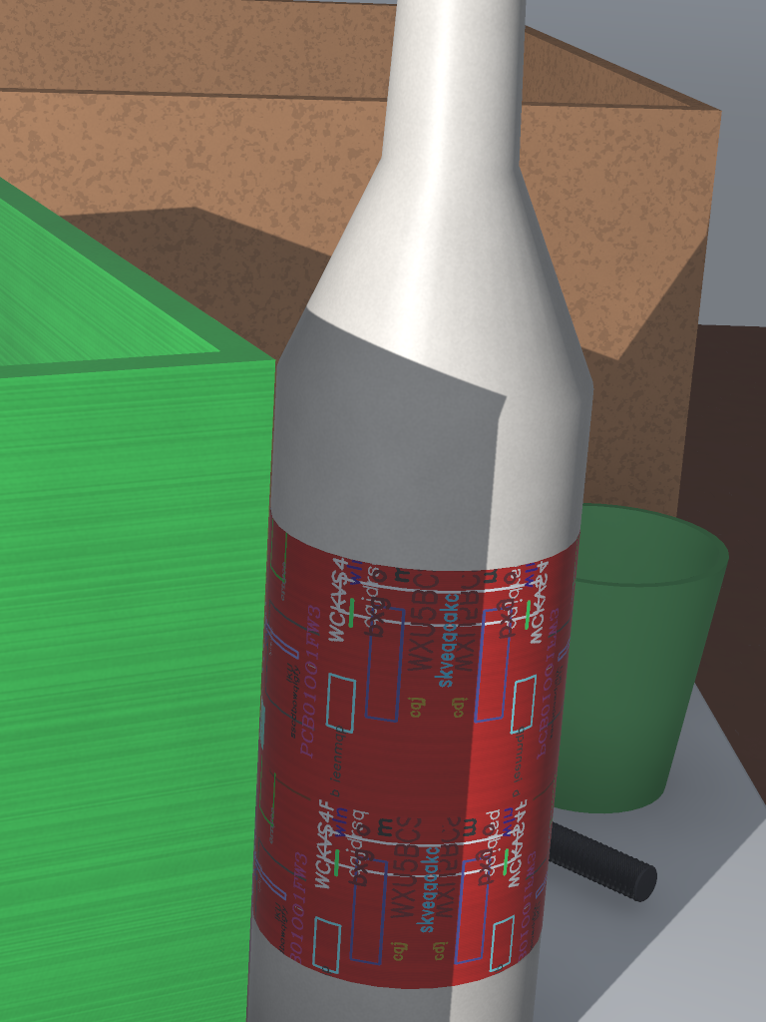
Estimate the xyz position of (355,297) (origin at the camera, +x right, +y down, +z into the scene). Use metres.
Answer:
(-0.006, -0.048, 0.481)

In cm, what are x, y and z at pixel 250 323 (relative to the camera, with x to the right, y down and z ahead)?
(-4.4, -6.2, 70.7)

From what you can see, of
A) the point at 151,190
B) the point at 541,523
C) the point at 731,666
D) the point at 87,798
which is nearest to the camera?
the point at 87,798

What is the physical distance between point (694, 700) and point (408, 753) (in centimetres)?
31.7

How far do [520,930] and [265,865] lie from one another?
6.6cm

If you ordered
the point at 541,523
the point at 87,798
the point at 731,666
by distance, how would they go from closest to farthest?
the point at 87,798, the point at 541,523, the point at 731,666

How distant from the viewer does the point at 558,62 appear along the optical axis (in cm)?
86.4

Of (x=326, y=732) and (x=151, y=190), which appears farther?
(x=151, y=190)

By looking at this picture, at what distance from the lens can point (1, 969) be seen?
0.399 m

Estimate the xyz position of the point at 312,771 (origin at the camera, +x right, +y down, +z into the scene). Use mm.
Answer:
(-17, 63, 510)

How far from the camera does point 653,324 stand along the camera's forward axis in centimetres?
74.1

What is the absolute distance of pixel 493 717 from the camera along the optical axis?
1.643 feet

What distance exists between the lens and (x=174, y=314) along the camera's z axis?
1.343 ft

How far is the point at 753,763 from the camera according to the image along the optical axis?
115.31 inches

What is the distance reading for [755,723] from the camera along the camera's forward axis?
10.023 feet

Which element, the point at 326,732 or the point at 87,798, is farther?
the point at 326,732

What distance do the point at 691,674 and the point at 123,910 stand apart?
1.076 feet

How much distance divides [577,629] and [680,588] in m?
0.035

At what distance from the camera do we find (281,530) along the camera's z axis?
504 millimetres

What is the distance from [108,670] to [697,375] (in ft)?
14.888

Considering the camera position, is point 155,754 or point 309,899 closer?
point 155,754

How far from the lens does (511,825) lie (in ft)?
1.692

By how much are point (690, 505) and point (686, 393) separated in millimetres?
3248
